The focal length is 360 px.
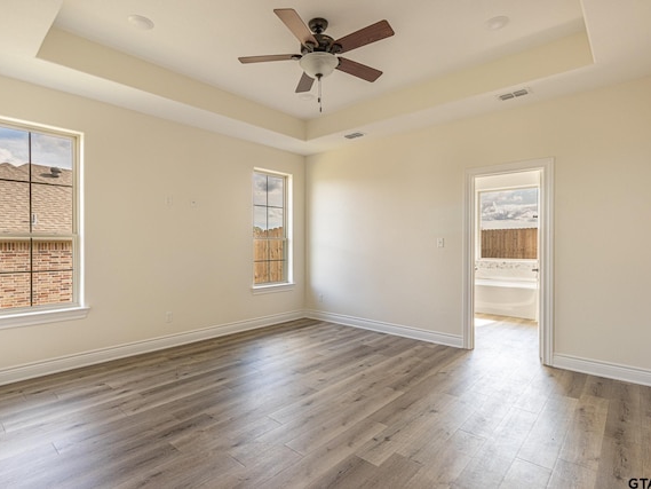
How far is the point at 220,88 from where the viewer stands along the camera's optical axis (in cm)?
421

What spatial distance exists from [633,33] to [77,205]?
5.13 meters

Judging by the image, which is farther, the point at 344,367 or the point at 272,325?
the point at 272,325

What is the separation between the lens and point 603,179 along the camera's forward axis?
357 cm

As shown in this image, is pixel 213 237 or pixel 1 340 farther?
pixel 213 237

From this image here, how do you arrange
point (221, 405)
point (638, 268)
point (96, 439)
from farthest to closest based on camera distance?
point (638, 268) → point (221, 405) → point (96, 439)

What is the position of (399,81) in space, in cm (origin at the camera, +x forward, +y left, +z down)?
(407, -84, -183)

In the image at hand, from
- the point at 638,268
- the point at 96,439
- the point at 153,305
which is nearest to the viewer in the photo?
the point at 96,439

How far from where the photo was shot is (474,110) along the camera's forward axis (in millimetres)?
4168

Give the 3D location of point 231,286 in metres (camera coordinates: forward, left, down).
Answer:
(5.14, 1.35, 0.61)

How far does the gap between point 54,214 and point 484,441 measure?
4324mm

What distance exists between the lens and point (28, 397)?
2952mm

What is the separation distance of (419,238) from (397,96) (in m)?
1.83

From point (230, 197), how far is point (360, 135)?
2.06 meters

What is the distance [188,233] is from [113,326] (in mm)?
1384

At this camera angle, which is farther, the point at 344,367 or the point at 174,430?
the point at 344,367

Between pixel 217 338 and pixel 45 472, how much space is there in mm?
2843

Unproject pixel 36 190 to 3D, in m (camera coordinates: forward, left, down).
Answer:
(3.52, 2.88, -0.53)

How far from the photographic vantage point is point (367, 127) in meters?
4.76

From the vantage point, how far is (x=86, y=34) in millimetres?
3080

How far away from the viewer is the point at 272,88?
424 centimetres

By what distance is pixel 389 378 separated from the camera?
3481 millimetres

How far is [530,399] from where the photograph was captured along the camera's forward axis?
3.04 meters
